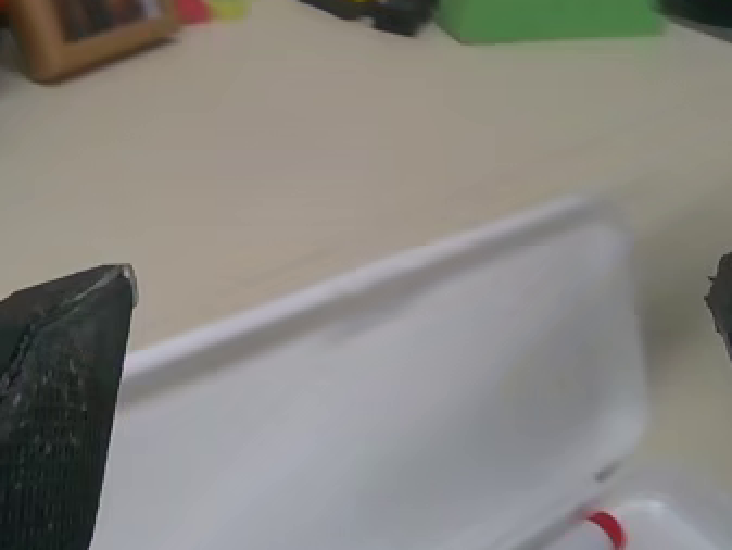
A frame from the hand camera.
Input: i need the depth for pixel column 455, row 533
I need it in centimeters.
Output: The camera depth at pixel column 455, row 533 is 26.8 centimeters.
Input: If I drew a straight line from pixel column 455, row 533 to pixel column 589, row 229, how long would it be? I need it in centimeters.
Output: Taking depth into account, pixel column 455, row 533 and pixel column 589, row 229 are 10.3 centimeters apart.
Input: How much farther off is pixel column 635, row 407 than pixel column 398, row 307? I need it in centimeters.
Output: Along the optical axis, pixel column 635, row 407 is offset behind pixel column 398, row 307 by 7.5 centimeters.
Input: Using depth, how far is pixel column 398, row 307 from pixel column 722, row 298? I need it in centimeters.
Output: The vector from pixel column 398, row 307 to pixel column 722, row 298 has a length of 13.5 centimeters.
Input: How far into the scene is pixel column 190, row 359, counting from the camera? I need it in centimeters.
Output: From the viewpoint of this photo, pixel column 190, row 359 is 19.9 centimeters away.
